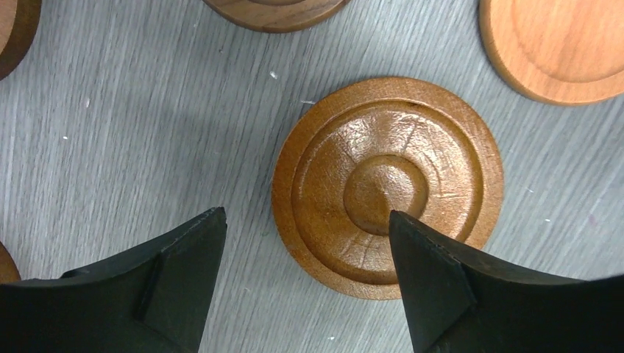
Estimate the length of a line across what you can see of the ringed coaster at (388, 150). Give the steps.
Physical size ≈ 10.9 cm
Edge pixels: (285, 244), (484, 122)
Size in pixels = √((484 - 285)² + (244 - 122)²) = 233 px
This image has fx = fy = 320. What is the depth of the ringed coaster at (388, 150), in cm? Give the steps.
Depth = focal length · physical size / size in pixels = 320 · 10.9 / 233 = 15.0 cm
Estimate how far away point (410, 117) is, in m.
0.144
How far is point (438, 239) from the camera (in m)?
0.104
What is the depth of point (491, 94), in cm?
14.9
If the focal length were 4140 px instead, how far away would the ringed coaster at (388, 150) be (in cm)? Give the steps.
Depth = focal length · physical size / size in pixels = 4140 · 10.9 / 233 = 193.7 cm
